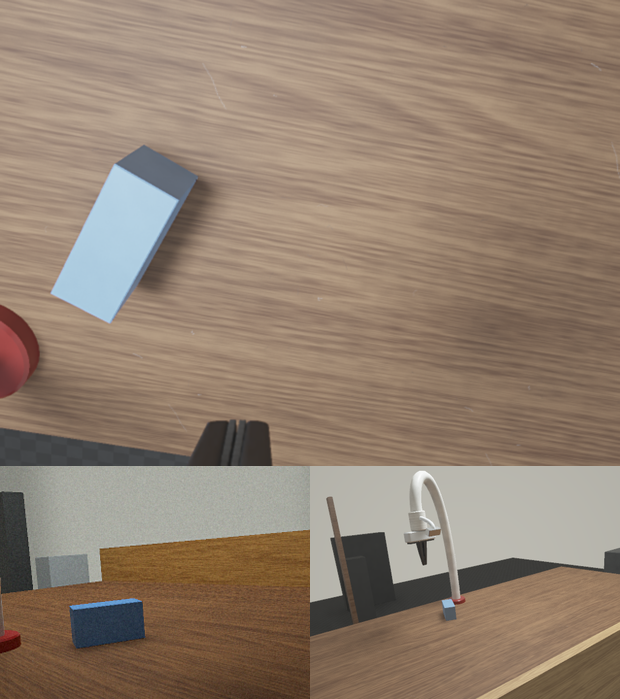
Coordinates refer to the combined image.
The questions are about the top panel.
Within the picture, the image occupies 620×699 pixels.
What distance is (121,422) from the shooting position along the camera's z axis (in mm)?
472

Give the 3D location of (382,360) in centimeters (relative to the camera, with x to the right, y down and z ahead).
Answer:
(6.2, 10.9, 44.3)

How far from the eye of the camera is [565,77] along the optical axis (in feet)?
1.167

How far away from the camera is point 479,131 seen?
37.0 cm

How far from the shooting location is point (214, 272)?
0.415 metres

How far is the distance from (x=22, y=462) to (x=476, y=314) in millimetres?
1757

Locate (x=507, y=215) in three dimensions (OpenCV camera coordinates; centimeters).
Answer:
(15.2, -1.3, 39.3)

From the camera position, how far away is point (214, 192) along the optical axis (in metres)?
0.390

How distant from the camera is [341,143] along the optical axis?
0.375 m

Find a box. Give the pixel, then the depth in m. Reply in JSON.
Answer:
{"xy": [123, 233], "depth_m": 0.338}

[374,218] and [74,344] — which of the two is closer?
[374,218]

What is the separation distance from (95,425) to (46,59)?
0.322m

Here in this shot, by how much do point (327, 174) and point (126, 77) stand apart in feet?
0.518

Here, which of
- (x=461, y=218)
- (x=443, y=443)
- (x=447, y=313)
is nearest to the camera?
(x=461, y=218)

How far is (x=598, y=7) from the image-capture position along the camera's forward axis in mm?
339

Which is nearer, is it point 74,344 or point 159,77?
point 159,77

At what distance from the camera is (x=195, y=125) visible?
1.218 ft

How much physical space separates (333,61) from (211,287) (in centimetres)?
20.1
